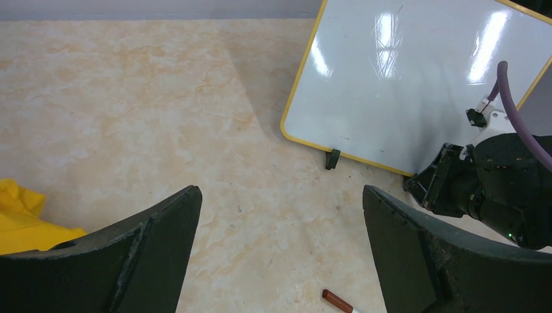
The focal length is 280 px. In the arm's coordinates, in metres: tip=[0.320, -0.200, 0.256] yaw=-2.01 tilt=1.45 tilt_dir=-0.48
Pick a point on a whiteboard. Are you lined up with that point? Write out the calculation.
Whiteboard: at (403, 57)
Going straight down, the gripper lands at: (225, 275)
Gap right in the image ≈ 0.203 m
Gap up in the image ≈ 0.273 m
Image right, in the arm's axes = (cos(yaw), sin(yaw)) = (cos(-2.01), sin(-2.01)) = (-0.425, -0.905)
Image up, in the arm's axes = (-sin(yaw), cos(yaw)) = (0.905, -0.425)
Move = gap right · image right + gap up · image up = 0.203 · (-0.425, -0.905) + 0.273 · (0.905, -0.425) = (0.161, -0.300) m
New position = tip + move = (0.320, -0.200) + (0.161, -0.300) = (0.481, -0.500) m
Length of the move = √(0.161² + (-0.300)²) = 0.340 m
Lined up (within 0.02 m)? 0.340 ≥ 0.02, so no
